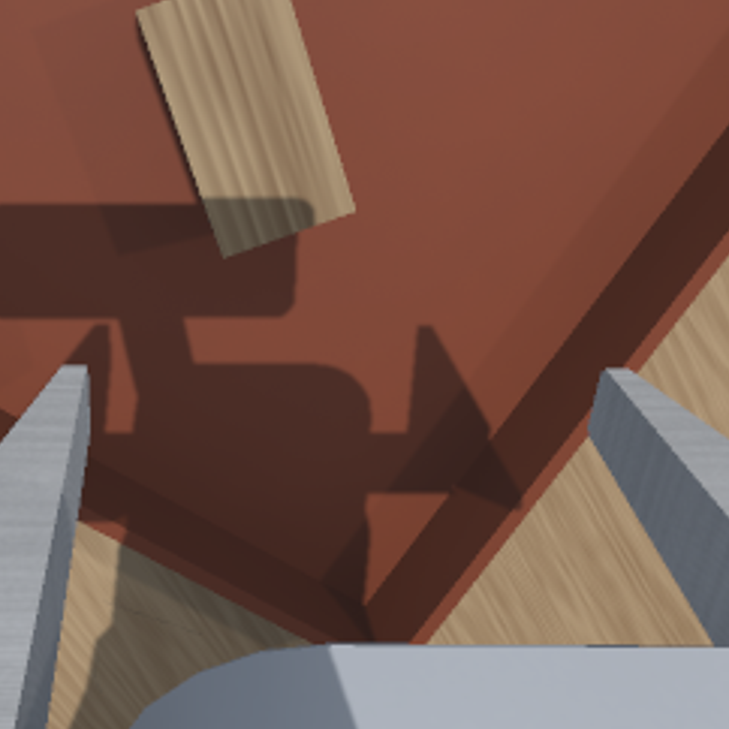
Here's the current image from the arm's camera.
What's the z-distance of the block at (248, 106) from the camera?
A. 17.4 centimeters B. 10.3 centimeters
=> A
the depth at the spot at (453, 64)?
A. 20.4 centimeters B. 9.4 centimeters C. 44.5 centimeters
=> A
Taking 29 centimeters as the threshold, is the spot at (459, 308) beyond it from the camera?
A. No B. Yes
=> A
